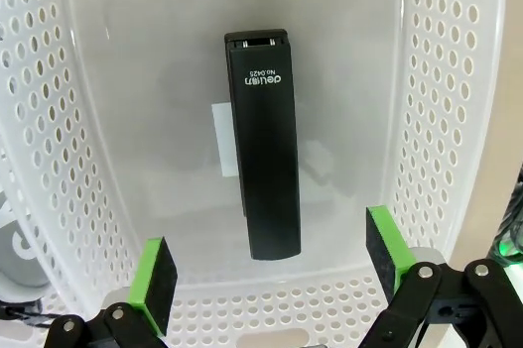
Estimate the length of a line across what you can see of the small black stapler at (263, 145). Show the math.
Actual size: about 3.0 cm
Opposite edges: (236, 148), (296, 142)
Size in pixels = sqrt((296 - 236)^2 + (148 - 142)^2) = 60 px
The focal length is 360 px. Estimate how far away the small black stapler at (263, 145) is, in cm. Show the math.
Distance from the camera = focal length * actual size / size in pixels = 360 * 3.0 / 60 = 18.0 cm
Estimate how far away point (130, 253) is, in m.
0.24
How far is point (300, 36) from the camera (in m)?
0.20
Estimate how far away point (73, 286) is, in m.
0.18
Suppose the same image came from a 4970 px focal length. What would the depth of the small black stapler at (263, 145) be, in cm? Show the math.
Distance from the camera = focal length * actual size / size in pixels = 4970 * 3.0 / 60 = 248.5 cm
